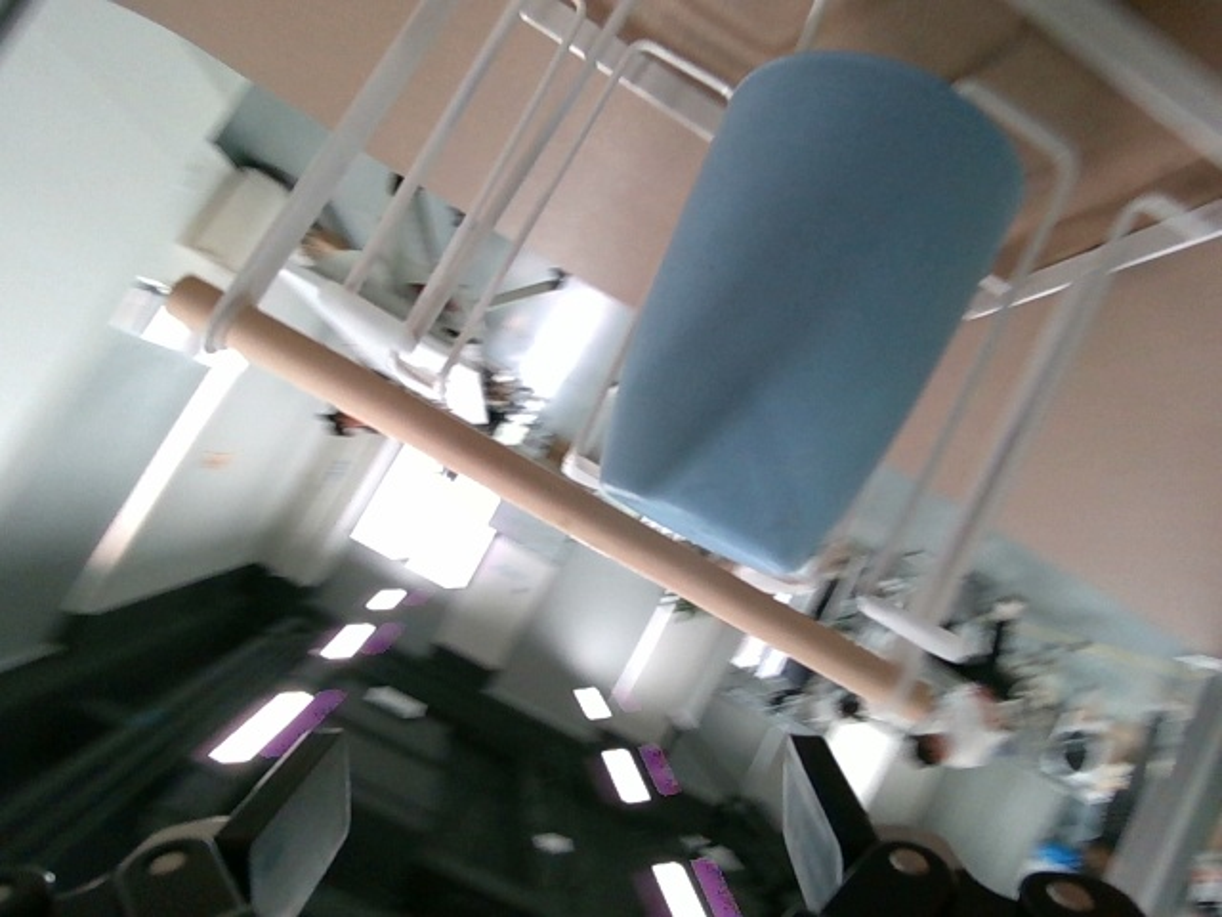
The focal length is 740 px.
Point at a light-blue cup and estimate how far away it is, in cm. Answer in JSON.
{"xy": [854, 199], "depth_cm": 16.5}
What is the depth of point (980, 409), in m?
0.416
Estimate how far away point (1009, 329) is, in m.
0.321
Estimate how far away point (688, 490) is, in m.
0.167
